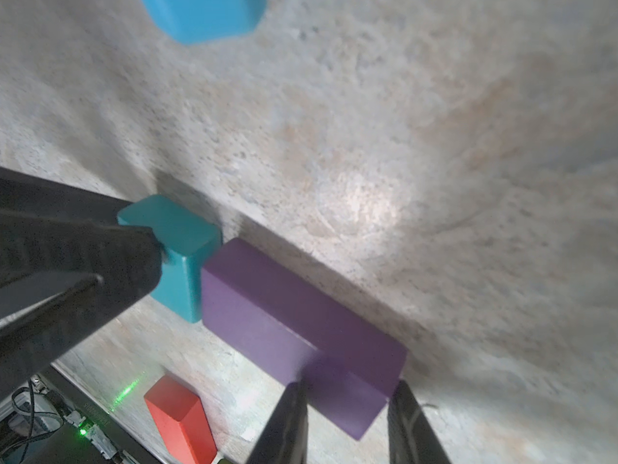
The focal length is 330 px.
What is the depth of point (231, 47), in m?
0.074
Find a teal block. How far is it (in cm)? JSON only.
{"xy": [190, 238], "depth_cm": 10.2}
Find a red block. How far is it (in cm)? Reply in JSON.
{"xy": [173, 404], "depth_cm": 18.5}
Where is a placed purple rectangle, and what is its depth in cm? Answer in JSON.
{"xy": [274, 317], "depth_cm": 8.9}
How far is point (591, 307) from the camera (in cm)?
6.3
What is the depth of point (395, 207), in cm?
7.3
